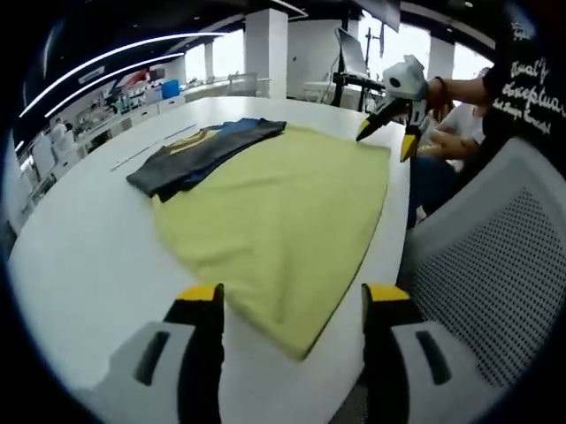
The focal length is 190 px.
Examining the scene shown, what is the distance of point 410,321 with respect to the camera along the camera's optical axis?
61 millimetres

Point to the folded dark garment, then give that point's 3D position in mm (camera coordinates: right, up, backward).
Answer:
[198,155], at (-164, 94, -293)

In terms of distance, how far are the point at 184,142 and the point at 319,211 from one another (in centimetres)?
34.3

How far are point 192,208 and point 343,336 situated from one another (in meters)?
0.200

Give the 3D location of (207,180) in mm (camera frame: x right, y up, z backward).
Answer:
(-116, 38, -241)

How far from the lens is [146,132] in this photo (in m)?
0.498

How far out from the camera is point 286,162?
0.917 ft

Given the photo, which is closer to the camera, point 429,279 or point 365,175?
point 429,279

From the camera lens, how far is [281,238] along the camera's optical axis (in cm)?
17.1

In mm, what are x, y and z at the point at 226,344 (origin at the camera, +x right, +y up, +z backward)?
(-44, -94, -97)

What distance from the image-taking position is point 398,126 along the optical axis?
0.520 m

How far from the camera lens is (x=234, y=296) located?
127mm

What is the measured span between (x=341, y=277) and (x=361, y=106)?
200.8 cm

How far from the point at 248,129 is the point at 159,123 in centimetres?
54.0

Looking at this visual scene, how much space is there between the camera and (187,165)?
0.264m

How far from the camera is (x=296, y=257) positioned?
156mm

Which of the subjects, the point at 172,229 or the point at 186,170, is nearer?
the point at 172,229

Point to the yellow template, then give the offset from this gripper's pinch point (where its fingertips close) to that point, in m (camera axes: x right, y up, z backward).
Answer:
(283, 208), offset (-0.006, 0.051, -0.079)

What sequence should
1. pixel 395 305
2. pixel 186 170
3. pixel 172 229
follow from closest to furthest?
pixel 395 305 < pixel 172 229 < pixel 186 170
